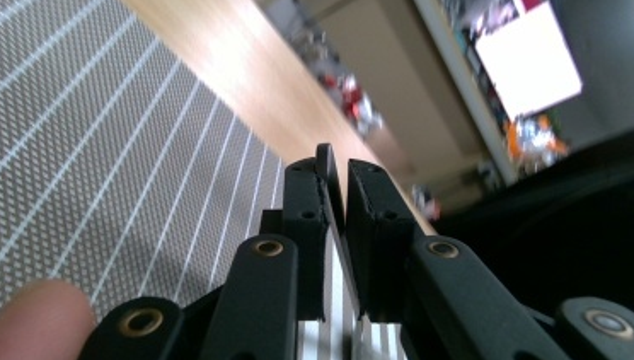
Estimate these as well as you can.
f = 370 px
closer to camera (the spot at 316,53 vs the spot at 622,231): the spot at 622,231
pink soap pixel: not found
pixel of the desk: 220,46
